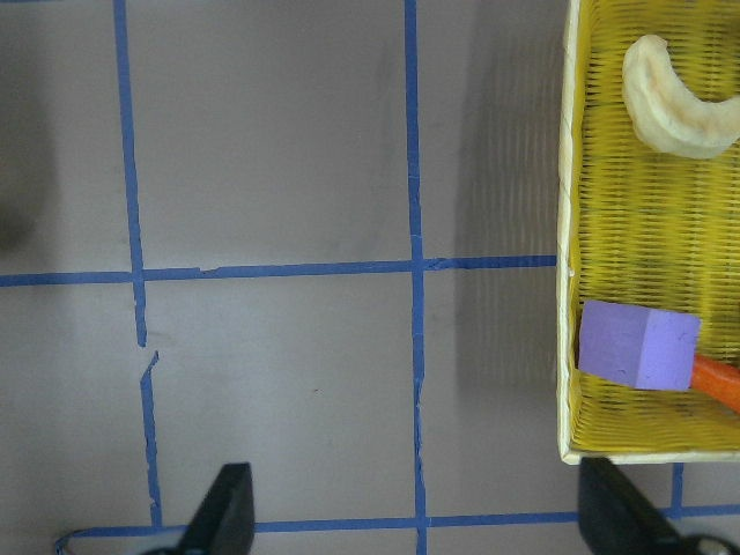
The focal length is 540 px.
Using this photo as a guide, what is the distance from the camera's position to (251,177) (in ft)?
1.505

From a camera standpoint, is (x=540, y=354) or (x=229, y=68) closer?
(x=229, y=68)

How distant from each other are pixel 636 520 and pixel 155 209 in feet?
1.435

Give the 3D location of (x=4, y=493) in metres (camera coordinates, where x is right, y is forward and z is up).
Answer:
(-0.342, 0.495, -0.200)

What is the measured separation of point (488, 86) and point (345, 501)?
0.389 meters

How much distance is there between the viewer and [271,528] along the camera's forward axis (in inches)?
19.56

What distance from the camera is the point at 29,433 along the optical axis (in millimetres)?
487

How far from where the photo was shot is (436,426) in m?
0.486

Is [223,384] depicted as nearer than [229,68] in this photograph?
No

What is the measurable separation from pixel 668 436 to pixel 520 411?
11.8 cm

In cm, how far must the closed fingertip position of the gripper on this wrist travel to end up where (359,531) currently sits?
38.1

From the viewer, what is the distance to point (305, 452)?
488 mm

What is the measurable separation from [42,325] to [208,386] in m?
0.156

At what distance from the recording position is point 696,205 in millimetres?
459

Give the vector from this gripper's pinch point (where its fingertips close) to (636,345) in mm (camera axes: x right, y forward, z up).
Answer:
(182, 234, 8)

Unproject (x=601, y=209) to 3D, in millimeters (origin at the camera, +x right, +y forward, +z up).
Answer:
(195, 458, 58)

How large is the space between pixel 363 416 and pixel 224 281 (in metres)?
0.172

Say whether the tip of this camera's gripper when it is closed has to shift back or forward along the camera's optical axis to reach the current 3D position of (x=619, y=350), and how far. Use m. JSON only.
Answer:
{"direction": "forward", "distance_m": 0.246}

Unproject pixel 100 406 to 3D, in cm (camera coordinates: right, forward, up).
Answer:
(-24.5, 48.3, -11.6)

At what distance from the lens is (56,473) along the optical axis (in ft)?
1.613

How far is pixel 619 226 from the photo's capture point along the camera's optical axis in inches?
18.10

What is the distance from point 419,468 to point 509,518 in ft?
0.319

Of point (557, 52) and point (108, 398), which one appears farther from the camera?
point (108, 398)

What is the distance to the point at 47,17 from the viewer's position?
1.452ft

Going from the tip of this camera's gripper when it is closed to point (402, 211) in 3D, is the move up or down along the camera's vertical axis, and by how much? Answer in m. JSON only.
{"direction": "up", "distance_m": 0.115}
